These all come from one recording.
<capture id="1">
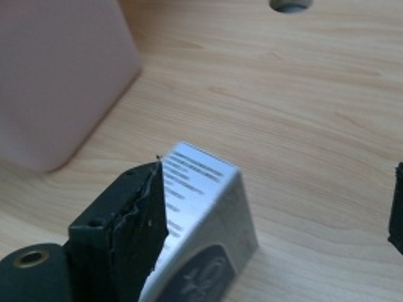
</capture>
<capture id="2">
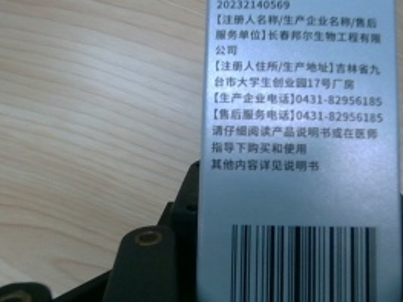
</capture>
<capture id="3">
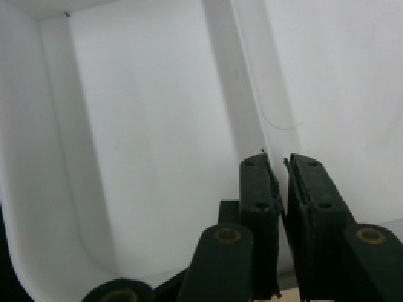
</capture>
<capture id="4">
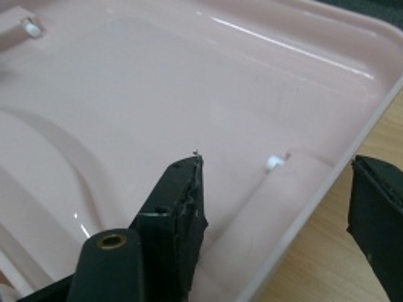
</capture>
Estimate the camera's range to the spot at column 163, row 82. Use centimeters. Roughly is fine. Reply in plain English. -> 21cm or so.
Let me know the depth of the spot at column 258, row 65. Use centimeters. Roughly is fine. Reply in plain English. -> It's roughly 20cm from the lens.
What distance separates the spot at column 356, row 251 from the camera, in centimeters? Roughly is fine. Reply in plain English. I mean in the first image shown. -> Close to 19cm.
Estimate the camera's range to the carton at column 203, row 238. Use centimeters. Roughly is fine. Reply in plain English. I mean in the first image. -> 14cm from the camera.
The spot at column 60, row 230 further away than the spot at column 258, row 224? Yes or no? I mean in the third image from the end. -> Yes.
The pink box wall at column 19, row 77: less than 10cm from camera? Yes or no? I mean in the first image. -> No.
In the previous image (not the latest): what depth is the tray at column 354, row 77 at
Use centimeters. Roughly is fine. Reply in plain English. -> About 18cm.
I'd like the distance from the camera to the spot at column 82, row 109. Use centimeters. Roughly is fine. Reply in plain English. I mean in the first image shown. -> 29cm, roughly.
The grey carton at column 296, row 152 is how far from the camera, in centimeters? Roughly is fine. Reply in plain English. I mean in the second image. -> The grey carton at column 296, row 152 sits about 6cm away.
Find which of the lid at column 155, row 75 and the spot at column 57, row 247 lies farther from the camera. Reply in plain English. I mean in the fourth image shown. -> It would be the lid at column 155, row 75.
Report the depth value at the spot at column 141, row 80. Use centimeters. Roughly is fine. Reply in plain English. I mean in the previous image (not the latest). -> I'd estimate 20cm.
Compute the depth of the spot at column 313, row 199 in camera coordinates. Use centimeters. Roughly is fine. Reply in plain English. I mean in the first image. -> That's 22cm.
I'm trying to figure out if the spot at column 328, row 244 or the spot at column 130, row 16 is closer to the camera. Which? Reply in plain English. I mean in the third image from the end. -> It's the spot at column 328, row 244.
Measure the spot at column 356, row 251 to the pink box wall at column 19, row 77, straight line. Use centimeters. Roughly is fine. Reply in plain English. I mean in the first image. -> I'd say 24cm.
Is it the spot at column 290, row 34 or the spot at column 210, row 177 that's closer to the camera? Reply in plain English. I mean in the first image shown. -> The spot at column 210, row 177, it seems.
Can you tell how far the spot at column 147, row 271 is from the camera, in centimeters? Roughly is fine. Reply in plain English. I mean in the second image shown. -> It's 6cm away.
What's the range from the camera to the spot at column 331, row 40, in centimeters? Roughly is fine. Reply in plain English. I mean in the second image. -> It's 6cm away.
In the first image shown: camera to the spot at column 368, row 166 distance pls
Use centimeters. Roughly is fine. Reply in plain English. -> Around 22cm.
